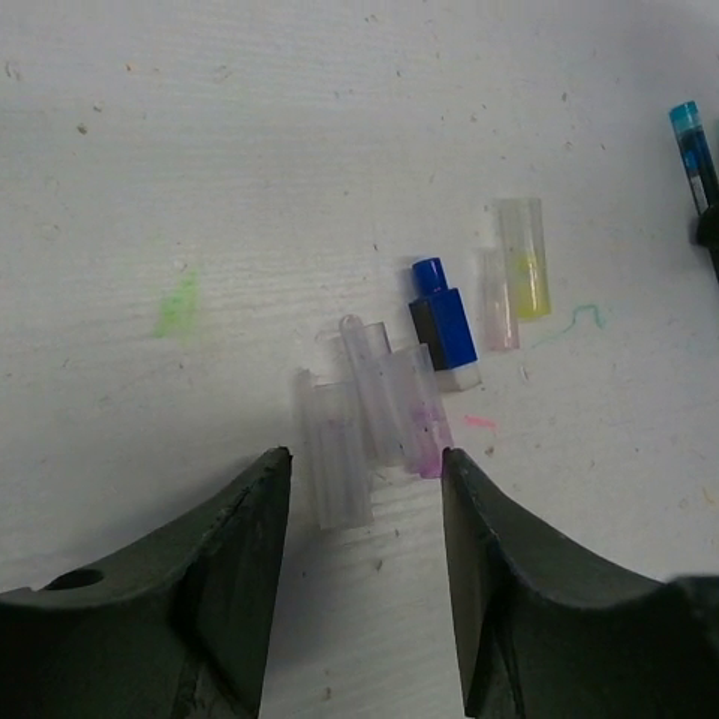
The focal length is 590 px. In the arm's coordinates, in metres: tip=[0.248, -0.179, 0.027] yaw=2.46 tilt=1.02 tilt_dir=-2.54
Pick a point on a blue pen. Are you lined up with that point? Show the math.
Blue pen: pixel (686, 123)
Where the gripper would land if it went straight down: (344, 457)
Error right in the image: about 0.144 m
Error up in the image: about 0.134 m
Image right, in the arm's axes = (cos(yaw), sin(yaw)) = (cos(2.46), sin(2.46)) = (-0.777, 0.630)
Image up, in the arm's axes = (-sin(yaw), cos(yaw)) = (-0.630, -0.777)
Move = error right * image right + error up * image up = 0.144 * (-0.777, 0.630) + 0.134 * (-0.630, -0.777) = (-0.196, -0.013) m
Target = tip + move = (0.248, -0.179) + (-0.196, -0.013) = (0.052, -0.192) m
Length of the move = sqrt((-0.196)^2 + (-0.013)^2) = 0.196 m
Lined up (within 0.02 m)? 0.196 >= 0.02, so no
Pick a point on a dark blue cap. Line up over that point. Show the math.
Dark blue cap: pixel (427, 270)
Where the gripper would land if it went straight down: (344, 457)
Error right in the image: about 0.023 m
Error up in the image: about 0.056 m
Image right, in the arm's axes = (cos(yaw), sin(yaw)) = (cos(2.46), sin(2.46)) = (-0.777, 0.630)
Image up, in the arm's axes = (-sin(yaw), cos(yaw)) = (-0.630, -0.777)
Move = error right * image right + error up * image up = 0.023 * (-0.777, 0.630) + 0.056 * (-0.630, -0.777) = (-0.053, -0.029) m
Target = tip + move = (0.248, -0.179) + (-0.053, -0.029) = (0.195, -0.208) m
Length of the move = sqrt((-0.053)^2 + (-0.029)^2) = 0.060 m
Lined up before the move (within 0.02 m)? 0.060 >= 0.02, so no
